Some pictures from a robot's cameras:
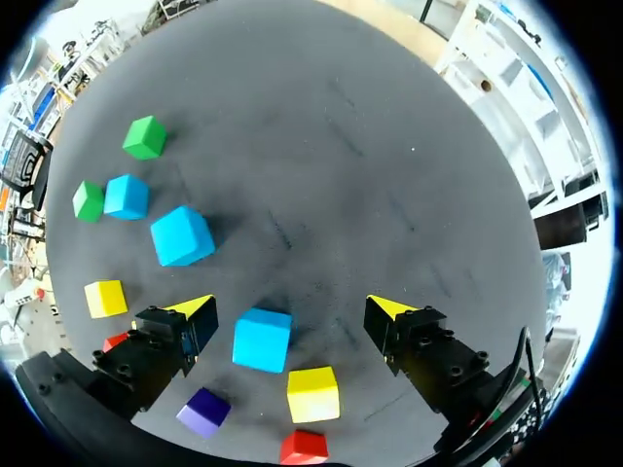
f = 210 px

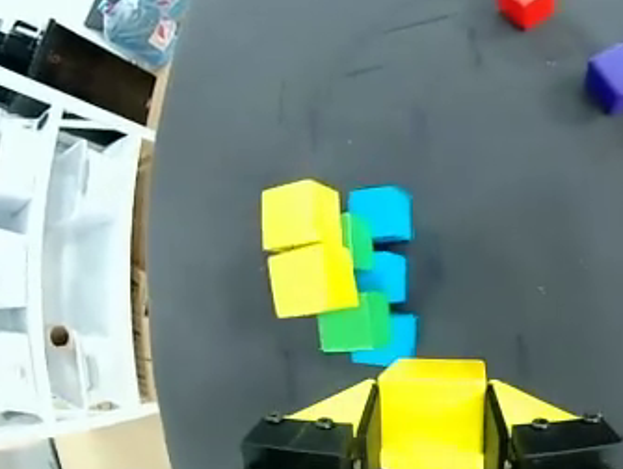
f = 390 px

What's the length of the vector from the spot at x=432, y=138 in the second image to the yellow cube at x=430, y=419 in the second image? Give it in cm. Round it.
The 3D distance between the spot at x=432, y=138 in the second image and the yellow cube at x=430, y=419 in the second image comes to 19 cm.

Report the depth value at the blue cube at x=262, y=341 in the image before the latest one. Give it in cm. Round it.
The picture puts the blue cube at x=262, y=341 in the image before the latest one at a depth of 10 cm.

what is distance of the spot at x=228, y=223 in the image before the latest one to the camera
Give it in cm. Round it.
From the lens, the spot at x=228, y=223 in the image before the latest one is about 14 cm away.

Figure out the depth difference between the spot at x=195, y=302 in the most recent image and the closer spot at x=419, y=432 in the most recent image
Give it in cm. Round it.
The front-to-back separation from the spot at x=419, y=432 in the most recent image back to the spot at x=195, y=302 in the most recent image is 24 cm.

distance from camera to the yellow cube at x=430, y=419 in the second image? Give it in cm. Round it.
The yellow cube at x=430, y=419 in the second image has a depth from the camera of 10 cm.

